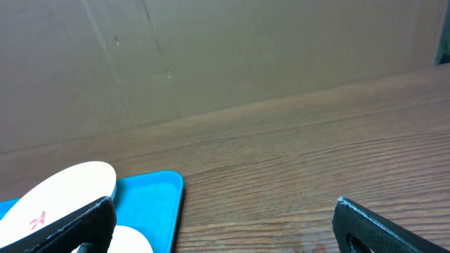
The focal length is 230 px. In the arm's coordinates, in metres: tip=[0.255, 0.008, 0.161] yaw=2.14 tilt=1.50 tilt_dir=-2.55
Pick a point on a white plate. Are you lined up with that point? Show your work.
White plate: at (64, 190)
Where the gripper would land if lowered straight down: below the image
Gap right in the image ≈ -0.340 m
Gap up in the image ≈ 0.238 m
Image right, in the arm's axes = (cos(yaw), sin(yaw)) = (cos(2.14), sin(2.14)) = (-0.539, 0.842)
Image up, in the arm's axes = (-sin(yaw), cos(yaw)) = (-0.842, -0.539)
Move = gap right × image right + gap up × image up = -0.340 × (-0.539, 0.842) + 0.238 × (-0.842, -0.539) = (-0.017, -0.415) m
New position = tip + move = (0.255, 0.008) + (-0.017, -0.415) = (0.238, -0.407) m
Distance to move = √((-0.017)² + (-0.415)²) = 0.415 m
Lined up (within 0.02 m)? 0.415 ≥ 0.02, so no
